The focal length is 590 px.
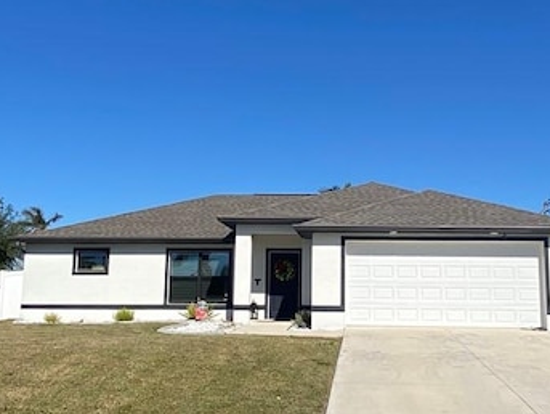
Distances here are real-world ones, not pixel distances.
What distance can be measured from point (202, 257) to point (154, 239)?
1635 millimetres

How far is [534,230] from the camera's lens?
15.0 metres

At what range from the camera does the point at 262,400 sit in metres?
8.28

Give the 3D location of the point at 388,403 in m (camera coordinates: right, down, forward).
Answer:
(1.59, 2.73, 7.98)

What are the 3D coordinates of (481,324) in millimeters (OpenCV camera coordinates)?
(5462, 3111, 14969)

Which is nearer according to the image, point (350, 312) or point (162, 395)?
point (162, 395)

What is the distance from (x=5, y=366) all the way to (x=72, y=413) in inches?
103

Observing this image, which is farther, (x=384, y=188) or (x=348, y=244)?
(x=384, y=188)

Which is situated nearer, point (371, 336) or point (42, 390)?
point (42, 390)

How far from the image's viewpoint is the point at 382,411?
7613mm

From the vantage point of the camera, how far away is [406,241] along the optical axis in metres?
15.7

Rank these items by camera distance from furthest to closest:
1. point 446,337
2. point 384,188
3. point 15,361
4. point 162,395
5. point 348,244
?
point 384,188
point 348,244
point 446,337
point 15,361
point 162,395

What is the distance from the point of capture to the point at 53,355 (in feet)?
35.6

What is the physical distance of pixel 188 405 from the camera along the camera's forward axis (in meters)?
8.13

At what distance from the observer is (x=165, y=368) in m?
10.0

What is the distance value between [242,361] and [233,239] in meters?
8.22

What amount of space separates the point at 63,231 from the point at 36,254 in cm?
111

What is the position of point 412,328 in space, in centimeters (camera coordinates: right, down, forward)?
(360, 315, 1490)

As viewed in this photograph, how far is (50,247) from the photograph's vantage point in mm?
20213

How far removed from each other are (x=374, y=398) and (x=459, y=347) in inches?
181

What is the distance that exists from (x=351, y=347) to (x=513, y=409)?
15.6 ft

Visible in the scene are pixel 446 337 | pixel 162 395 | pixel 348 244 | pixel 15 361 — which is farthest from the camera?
pixel 348 244

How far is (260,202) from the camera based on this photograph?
2239cm
